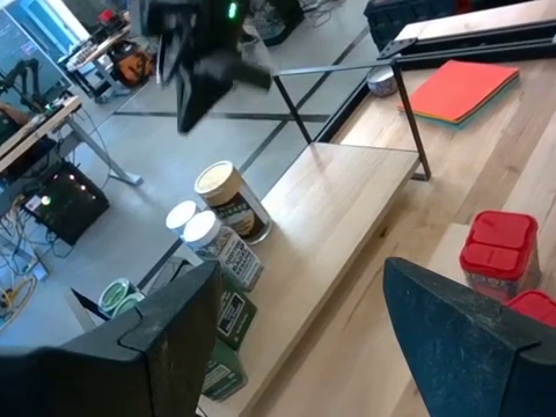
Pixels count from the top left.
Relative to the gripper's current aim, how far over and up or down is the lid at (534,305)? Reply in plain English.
Shift it 186 millimetres right and 100 millimetres down.
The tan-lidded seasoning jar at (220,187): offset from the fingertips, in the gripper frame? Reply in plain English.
It's 64 millimetres left, 74 millimetres down and 348 millimetres forward in the gripper's frame.
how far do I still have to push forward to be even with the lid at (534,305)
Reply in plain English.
Looks like 134 millimetres.
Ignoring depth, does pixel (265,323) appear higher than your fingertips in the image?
No.
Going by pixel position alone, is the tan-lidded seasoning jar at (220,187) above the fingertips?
Yes.
